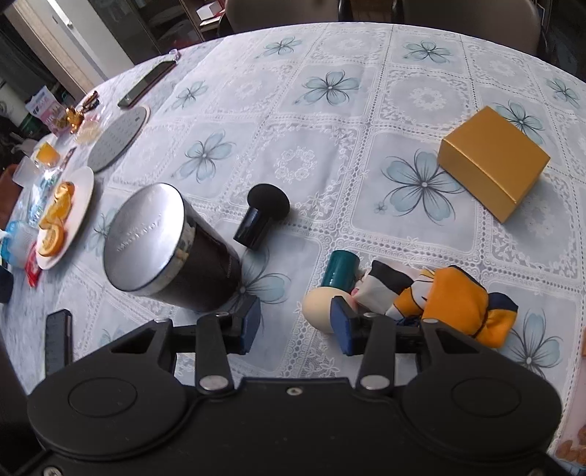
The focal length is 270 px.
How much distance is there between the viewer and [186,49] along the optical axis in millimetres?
548

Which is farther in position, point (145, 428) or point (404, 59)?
point (404, 59)

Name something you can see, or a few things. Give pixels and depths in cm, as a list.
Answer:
- black puff (262, 216): 23.2 cm
- teal handle (339, 271): 19.4 cm
- dark lidded canister (172, 253): 15.2 cm
- gold box (494, 161): 18.2 cm

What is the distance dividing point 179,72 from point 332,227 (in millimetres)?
515

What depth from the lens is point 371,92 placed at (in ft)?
0.979

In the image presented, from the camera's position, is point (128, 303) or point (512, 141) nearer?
point (512, 141)

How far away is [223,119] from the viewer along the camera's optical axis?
344mm

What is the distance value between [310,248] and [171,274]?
0.120 m

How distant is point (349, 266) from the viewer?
197 millimetres

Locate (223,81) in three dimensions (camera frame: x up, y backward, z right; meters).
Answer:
(0.264, -0.395, -0.120)

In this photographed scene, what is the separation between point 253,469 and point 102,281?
0.353m

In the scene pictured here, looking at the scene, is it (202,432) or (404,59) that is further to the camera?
(404,59)

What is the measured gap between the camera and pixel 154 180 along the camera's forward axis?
13.01 inches

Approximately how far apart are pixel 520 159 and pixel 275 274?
247 millimetres

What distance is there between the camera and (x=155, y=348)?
68 millimetres

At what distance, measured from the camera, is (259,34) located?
0.459 metres

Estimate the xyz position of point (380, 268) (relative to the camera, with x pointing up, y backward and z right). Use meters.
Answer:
(-0.019, -0.169, 0.054)

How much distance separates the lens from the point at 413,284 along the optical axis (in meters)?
0.158
